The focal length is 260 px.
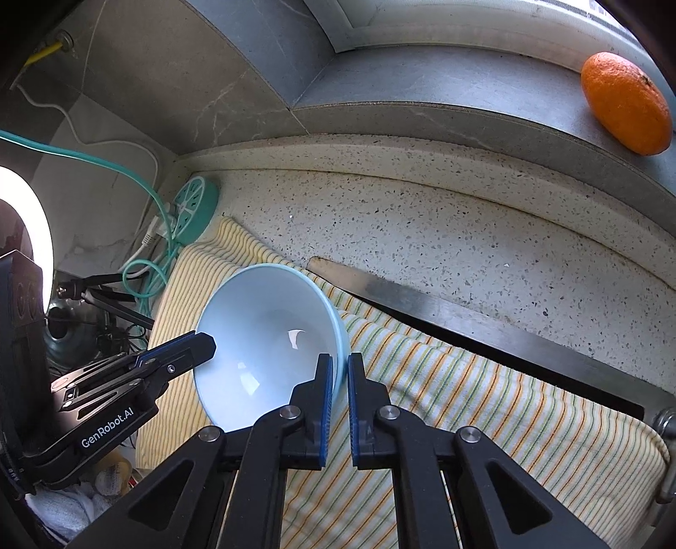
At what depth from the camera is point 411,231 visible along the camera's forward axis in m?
0.21

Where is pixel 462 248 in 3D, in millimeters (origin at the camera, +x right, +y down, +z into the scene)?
(98, -36, 190)

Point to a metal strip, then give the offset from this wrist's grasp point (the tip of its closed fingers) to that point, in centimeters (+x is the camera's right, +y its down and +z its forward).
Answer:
(422, 295), offset (6.2, -3.5, 6.3)

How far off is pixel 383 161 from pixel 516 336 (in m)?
0.18

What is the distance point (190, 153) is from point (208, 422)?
0.43m

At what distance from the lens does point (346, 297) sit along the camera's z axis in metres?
0.22

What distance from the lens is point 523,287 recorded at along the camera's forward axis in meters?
0.16

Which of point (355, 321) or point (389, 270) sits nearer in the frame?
point (355, 321)

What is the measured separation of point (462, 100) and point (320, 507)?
1.011ft

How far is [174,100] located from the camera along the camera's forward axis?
20.5 centimetres

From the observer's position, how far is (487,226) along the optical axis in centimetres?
18.4

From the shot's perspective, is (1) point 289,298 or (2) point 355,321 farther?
(2) point 355,321

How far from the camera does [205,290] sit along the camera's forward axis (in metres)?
0.26

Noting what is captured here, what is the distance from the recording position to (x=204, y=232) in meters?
0.34

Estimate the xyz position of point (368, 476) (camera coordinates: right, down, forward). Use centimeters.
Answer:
(1.9, 12.3, 14.5)

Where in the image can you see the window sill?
(444,93)

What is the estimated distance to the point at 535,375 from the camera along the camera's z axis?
14.3 cm

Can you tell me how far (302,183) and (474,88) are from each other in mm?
209

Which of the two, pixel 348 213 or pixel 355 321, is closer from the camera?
pixel 355 321
